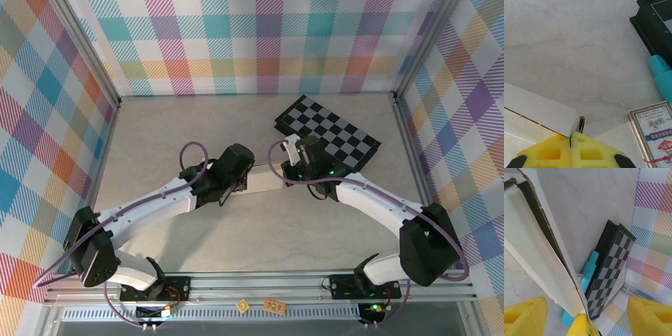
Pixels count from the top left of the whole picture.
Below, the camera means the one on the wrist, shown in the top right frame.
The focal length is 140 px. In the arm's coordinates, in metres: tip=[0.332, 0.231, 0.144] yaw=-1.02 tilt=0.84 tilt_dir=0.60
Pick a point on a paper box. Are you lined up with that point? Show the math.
Paper box: at (526, 104)
Going straight down, the gripper lands at: (574, 142)
Offset right in the image ≈ -0.029 m
Offset up in the image ≈ 0.023 m
Image right, in the arm's axes = (cos(yaw), sin(yaw)) = (cos(-1.02), sin(-1.02)) = (0.523, -0.852)
Image up, in the arm's axes = (-sin(yaw), cos(yaw)) = (0.852, 0.523)
Move = offset right * image right + offset up * image up = -0.029 * (0.523, -0.852) + 0.023 * (0.852, 0.523) = (0.004, 0.037) m
Goal = tip + move = (0.332, 0.231) + (0.004, 0.037) = (0.336, 0.268) m
Length of the move = sqrt(0.004^2 + 0.037^2) = 0.037 m
Lined up (within 0.02 m)? 0.037 >= 0.02, so no
